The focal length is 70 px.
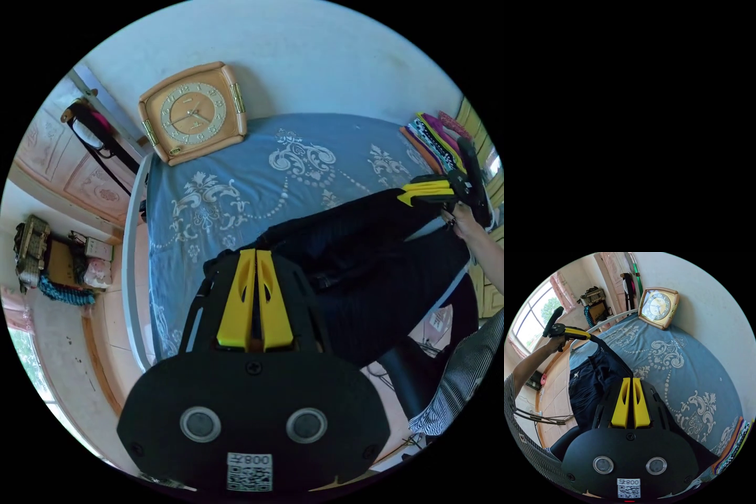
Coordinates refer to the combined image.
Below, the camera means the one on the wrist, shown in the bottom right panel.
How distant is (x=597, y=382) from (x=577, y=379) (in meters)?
0.268

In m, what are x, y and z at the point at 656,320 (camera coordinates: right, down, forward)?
(0.310, -0.732, 0.705)

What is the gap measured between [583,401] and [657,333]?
3.215ft

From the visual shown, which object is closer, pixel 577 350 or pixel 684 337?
pixel 684 337

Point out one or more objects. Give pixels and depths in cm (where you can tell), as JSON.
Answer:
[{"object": "bed", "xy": [687, 378], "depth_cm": 45.4}, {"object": "jeans", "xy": [590, 380], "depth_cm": 57.1}, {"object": "striped sleeve", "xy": [526, 436]}, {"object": "floor", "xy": [556, 388]}]

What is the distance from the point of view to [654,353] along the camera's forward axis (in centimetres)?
59.3

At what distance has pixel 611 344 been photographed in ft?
2.432

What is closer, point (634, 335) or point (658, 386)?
point (658, 386)

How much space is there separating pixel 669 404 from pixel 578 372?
83.9cm

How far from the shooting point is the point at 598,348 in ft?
2.310

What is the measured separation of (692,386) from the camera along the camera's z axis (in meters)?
0.423

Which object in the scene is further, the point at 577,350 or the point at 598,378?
the point at 577,350

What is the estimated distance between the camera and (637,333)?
73.7 centimetres

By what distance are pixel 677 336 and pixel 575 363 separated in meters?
1.217

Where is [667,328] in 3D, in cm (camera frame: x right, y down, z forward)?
(43.7, -62.1, 69.3)

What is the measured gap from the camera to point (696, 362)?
0.478m

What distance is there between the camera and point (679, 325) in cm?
66.4

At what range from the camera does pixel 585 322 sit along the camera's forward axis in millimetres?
2277
